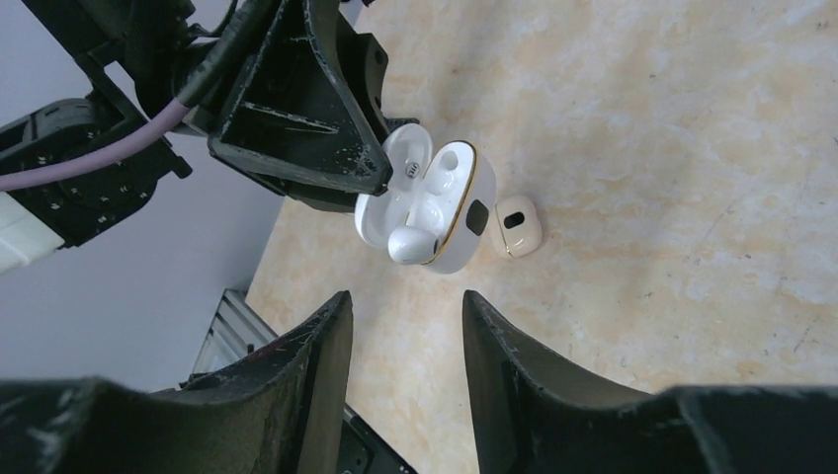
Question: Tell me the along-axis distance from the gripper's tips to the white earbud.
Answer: 2.0 cm.

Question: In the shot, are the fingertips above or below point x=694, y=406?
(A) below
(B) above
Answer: B

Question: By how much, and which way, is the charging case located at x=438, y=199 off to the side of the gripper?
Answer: Right by 1.2 cm.

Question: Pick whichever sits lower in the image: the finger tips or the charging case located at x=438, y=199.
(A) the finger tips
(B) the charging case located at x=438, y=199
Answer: A

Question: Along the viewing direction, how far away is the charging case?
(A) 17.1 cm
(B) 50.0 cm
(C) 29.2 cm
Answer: A

